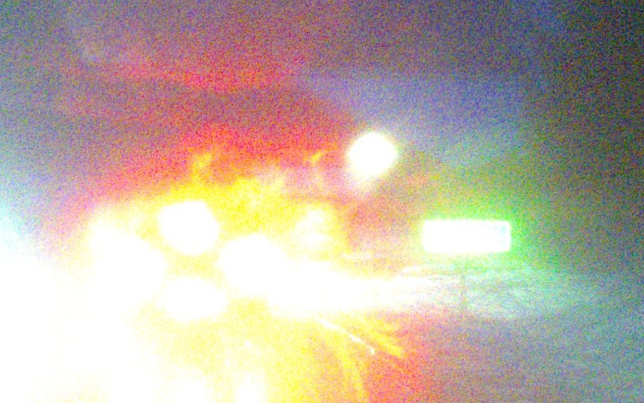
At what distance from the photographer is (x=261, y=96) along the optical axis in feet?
131

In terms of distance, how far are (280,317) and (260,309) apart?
26 centimetres

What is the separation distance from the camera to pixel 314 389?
31.9 metres

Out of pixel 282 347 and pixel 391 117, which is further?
pixel 391 117

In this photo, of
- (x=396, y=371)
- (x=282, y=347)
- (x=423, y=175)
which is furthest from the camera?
(x=423, y=175)

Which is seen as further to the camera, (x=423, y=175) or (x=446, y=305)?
(x=423, y=175)

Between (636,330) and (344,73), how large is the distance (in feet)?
30.4

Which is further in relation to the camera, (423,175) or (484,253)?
(423,175)

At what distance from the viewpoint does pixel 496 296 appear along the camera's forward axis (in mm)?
32002

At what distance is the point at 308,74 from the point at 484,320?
341 inches

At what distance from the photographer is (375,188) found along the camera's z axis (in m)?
40.0

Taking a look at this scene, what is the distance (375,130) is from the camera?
39999mm

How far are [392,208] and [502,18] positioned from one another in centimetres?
847

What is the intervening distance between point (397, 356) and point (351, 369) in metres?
0.61

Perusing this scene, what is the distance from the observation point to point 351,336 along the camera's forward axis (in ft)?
105

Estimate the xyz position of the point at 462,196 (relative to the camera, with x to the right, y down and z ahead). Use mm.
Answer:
(1749, -55, 32080)

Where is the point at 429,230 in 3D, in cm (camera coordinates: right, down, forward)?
(134, 35, 3211)

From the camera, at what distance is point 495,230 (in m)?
32.0

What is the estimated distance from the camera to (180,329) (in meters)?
29.1

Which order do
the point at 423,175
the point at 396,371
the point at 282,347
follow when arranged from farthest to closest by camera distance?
the point at 423,175 → the point at 396,371 → the point at 282,347

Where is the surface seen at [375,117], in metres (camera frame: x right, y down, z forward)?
(0.82, -1.30, 40.01)

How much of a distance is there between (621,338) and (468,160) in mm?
2937

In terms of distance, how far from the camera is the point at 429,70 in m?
32.1
